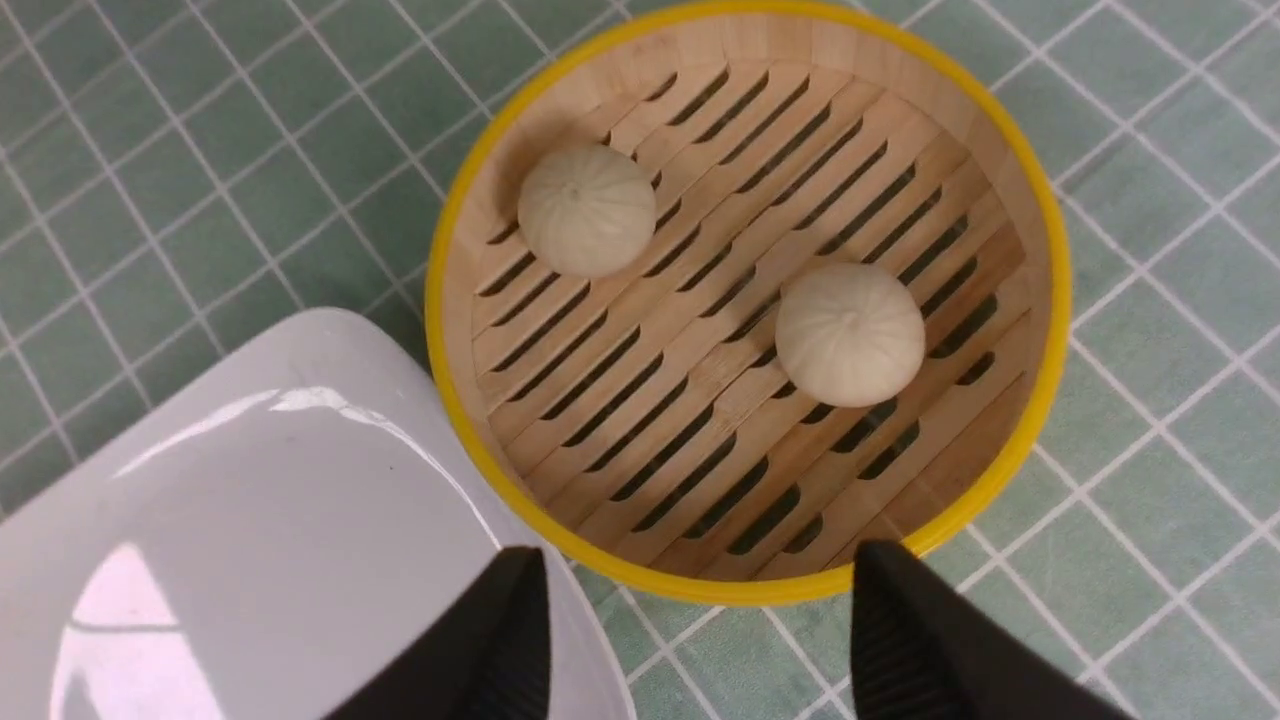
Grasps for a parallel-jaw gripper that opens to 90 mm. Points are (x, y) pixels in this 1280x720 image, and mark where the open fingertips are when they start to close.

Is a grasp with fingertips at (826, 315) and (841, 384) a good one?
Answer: No

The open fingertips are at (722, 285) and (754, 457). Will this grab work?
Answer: No

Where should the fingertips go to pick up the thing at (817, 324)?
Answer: [[748, 332], [950, 362]]

